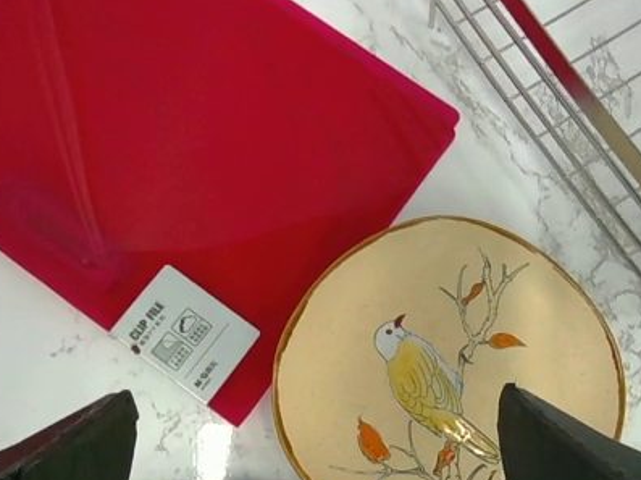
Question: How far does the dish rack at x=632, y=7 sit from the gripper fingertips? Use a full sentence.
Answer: The distance separating the dish rack from the fingertips is 16.9 in.

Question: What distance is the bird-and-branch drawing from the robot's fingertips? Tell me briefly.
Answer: The bird-and-branch drawing lies roughly 9.3 in from the fingertips.

